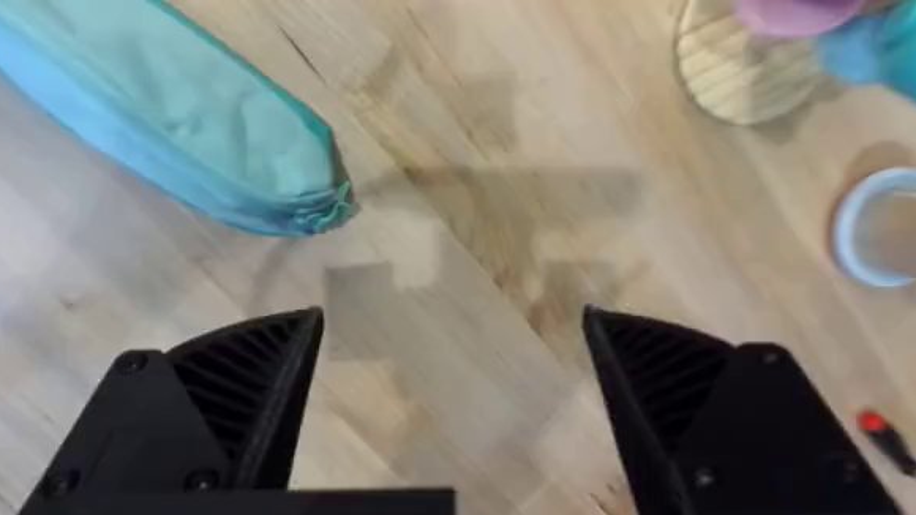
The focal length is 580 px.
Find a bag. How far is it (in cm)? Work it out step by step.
Pixel: (142, 84)
Opposite edges: (110, 155), (201, 30)
Size in pixels = sqrt((201 - 110)**2 + (155 - 30)**2) = 155 px
Real size ~ 7.7 cm
Distance from the camera = focal length * real size / size in pixels = 580 * 7.7 / 155 = 28.8 cm
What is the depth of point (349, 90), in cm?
34.9
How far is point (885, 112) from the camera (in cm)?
38.6
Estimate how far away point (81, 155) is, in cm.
34.2
